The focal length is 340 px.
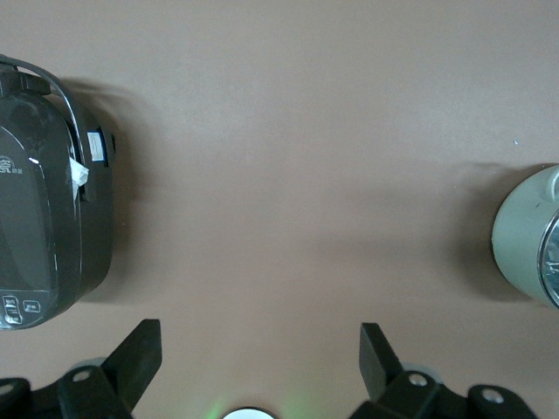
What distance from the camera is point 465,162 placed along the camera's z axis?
1.969 ft

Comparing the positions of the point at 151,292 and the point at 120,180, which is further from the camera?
the point at 151,292

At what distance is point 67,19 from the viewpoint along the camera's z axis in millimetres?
568

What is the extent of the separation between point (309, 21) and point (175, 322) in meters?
0.609

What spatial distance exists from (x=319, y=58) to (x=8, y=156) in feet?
1.558

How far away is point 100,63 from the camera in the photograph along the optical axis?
0.581m

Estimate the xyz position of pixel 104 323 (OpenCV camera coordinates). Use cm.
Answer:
(-35.9, 22.3, 67.9)

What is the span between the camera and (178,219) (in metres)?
0.633

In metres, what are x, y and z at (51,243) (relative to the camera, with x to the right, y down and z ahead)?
(-0.312, 0.042, 0.454)

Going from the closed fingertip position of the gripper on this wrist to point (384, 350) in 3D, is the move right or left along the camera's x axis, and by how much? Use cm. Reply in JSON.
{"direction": "right", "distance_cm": 4.8}

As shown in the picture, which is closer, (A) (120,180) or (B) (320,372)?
(A) (120,180)

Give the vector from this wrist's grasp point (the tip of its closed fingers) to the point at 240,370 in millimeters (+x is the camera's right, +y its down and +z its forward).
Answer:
(-75, 261, 528)

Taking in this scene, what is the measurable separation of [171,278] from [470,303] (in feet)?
1.908

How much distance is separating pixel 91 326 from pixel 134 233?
22.3 centimetres

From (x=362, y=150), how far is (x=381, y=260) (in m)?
0.210

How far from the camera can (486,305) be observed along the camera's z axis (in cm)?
65.2

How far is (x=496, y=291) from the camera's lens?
64.5 centimetres

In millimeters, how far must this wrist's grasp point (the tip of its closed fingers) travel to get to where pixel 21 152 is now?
430

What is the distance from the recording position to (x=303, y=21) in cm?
56.2

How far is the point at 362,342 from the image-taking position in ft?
0.519

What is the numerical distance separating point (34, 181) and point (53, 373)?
49.5 centimetres

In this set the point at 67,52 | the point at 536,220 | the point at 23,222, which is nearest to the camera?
the point at 23,222

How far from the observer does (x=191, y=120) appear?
597mm

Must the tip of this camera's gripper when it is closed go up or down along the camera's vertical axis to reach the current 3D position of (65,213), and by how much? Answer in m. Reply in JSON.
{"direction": "up", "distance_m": 0.062}

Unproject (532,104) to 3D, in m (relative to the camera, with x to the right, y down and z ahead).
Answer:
(0.431, -0.188, 0.579)

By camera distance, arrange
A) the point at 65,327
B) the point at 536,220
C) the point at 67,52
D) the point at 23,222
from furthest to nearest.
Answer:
1. the point at 65,327
2. the point at 67,52
3. the point at 536,220
4. the point at 23,222

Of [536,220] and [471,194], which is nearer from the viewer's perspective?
[536,220]
